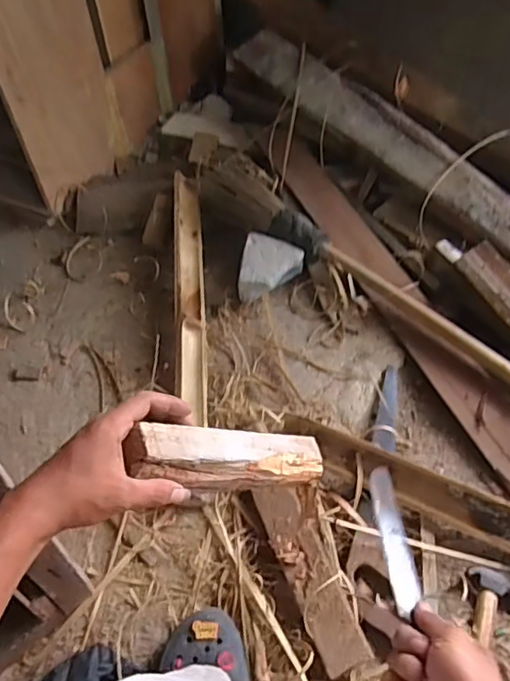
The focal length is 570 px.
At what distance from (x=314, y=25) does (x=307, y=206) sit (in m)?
0.440

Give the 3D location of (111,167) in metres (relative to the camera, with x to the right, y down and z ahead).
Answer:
(-0.329, -0.396, 1.331)

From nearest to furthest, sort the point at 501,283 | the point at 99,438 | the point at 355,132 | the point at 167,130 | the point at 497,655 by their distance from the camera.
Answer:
the point at 99,438 < the point at 497,655 < the point at 501,283 < the point at 355,132 < the point at 167,130

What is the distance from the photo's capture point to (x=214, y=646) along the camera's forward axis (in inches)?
26.68

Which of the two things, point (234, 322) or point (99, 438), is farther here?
point (234, 322)

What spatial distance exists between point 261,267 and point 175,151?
470 millimetres

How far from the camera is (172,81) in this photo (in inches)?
57.11

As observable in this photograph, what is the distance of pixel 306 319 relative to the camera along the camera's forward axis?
3.386ft

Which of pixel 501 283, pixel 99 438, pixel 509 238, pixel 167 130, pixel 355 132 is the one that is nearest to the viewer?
pixel 99 438

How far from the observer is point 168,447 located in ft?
1.533

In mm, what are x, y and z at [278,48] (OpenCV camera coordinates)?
(52, -642, 1279)

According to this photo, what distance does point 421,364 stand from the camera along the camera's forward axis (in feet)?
3.153

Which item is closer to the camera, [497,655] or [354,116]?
[497,655]

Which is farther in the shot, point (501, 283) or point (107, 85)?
point (107, 85)

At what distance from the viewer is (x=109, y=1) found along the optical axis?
4.069 ft

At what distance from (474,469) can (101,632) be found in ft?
1.903

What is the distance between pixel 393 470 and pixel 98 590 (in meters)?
0.437

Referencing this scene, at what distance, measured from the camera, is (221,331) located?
1.022 meters

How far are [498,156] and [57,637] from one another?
1108mm

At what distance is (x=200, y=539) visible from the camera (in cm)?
78.5

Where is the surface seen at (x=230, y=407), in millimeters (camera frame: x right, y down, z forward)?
(-39, 106, 906)

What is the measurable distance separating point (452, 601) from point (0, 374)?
2.646ft

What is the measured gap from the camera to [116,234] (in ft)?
3.952
